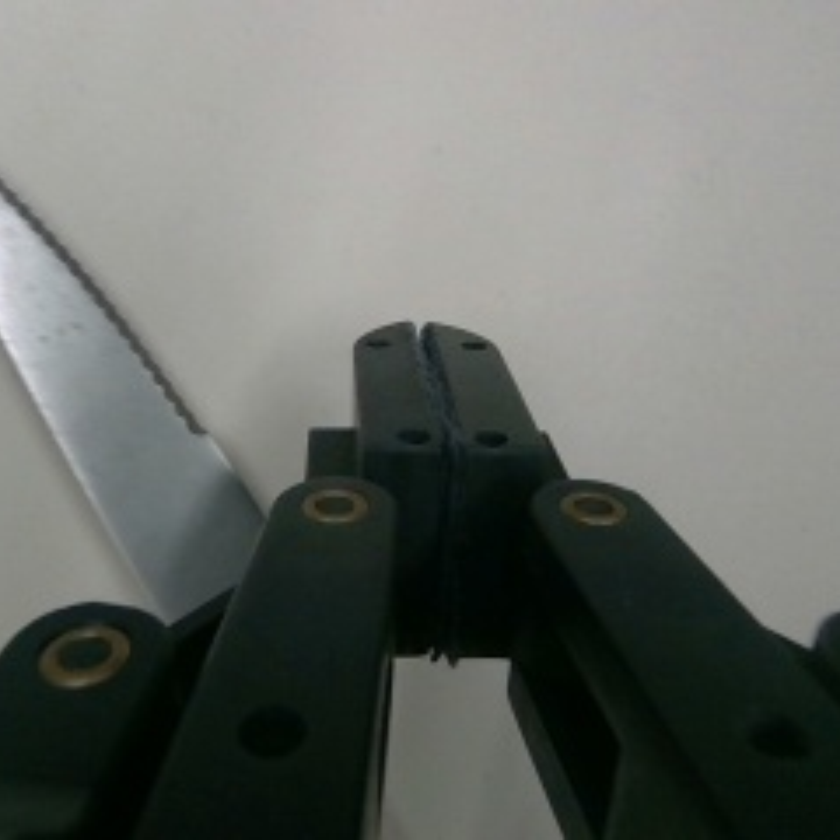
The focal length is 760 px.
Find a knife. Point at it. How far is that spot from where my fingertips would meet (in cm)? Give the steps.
Where the fingertips would meet: at (435, 433), depth ≈ 11.2 cm
Knife: at (162, 488), depth ≈ 10.9 cm
Ahead = object depth - fingertip depth = 10.9 - 11.2 = -0.3 cm
Right of the fingertips ≈ -3.9 cm
Down from the fingertips ≈ 0.8 cm
Straight-line distance = √(ahead² + right² + down²) = √((-0.3)² + (-3.9)² + 0.8²) = 4.0 cm
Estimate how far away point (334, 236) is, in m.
0.129
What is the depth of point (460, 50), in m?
0.140
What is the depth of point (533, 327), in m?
0.132
